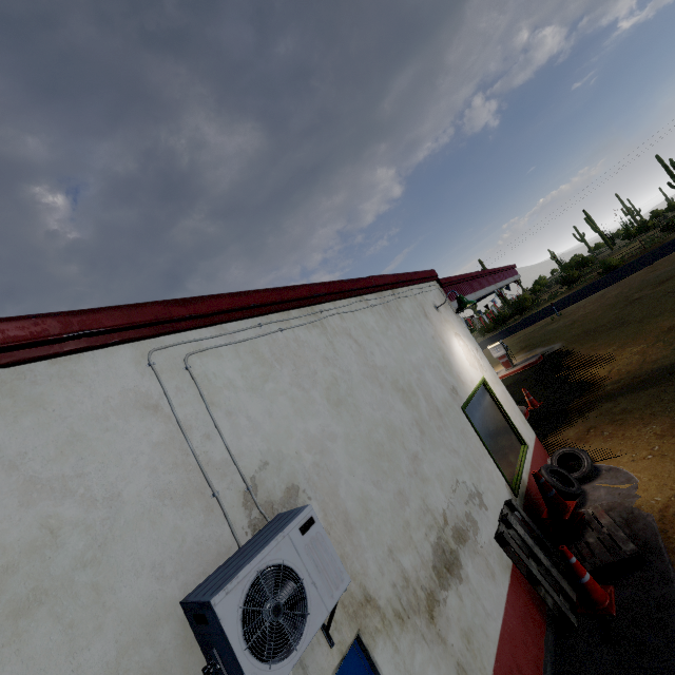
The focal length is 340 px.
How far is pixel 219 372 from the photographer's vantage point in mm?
2738

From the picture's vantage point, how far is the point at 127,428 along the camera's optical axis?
210cm

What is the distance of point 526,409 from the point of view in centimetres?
1094

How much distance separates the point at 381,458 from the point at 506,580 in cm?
230

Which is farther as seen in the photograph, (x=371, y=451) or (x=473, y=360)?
(x=473, y=360)

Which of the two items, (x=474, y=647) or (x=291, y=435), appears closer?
(x=291, y=435)

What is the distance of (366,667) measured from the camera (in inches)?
97.3

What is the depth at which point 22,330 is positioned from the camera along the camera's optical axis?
6.24 ft

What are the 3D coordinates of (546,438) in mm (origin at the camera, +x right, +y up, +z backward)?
(5476, -2635, -8828)

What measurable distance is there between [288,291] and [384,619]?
121 inches

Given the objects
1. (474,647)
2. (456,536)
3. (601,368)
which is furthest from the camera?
(601,368)

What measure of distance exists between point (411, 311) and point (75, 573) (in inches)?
209

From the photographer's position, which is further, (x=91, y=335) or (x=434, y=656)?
(x=434, y=656)

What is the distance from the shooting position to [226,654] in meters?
1.63

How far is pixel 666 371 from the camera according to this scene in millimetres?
8477

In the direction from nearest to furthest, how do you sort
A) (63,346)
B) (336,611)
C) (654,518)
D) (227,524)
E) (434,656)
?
(63,346) < (227,524) < (336,611) < (434,656) < (654,518)

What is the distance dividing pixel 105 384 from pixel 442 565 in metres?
3.47

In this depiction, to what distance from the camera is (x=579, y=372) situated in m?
12.0

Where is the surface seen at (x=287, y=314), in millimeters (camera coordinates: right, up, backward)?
(-543, 246, -3656)

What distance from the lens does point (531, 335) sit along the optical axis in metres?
22.7

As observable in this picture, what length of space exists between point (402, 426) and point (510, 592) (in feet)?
7.54

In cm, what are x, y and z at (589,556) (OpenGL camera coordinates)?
(342, -297, -458)

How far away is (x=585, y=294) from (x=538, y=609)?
27.0 meters
